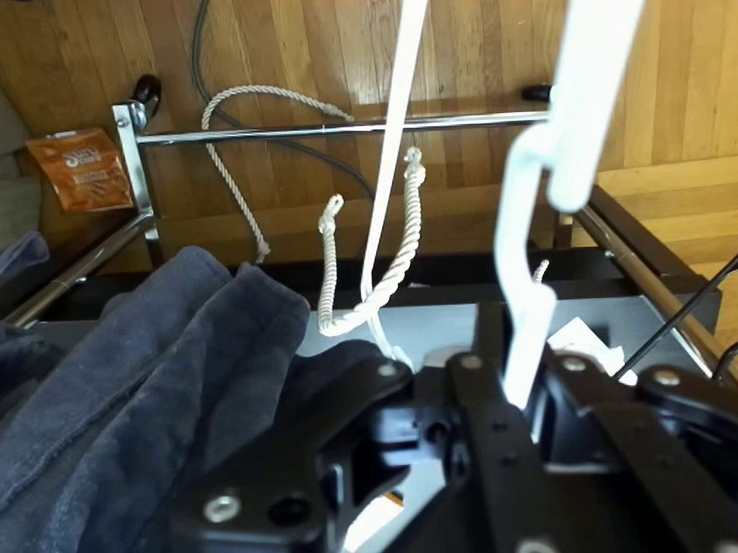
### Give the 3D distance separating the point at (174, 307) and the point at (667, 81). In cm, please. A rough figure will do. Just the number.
90

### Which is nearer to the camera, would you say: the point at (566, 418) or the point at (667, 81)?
point at (566, 418)

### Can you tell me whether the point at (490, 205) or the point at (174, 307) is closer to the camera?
point at (174, 307)

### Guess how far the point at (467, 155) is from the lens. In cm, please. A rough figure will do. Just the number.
102

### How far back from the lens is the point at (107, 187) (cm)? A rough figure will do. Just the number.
105

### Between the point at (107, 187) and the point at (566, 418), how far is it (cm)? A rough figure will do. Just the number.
109

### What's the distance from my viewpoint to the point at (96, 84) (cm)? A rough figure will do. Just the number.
99

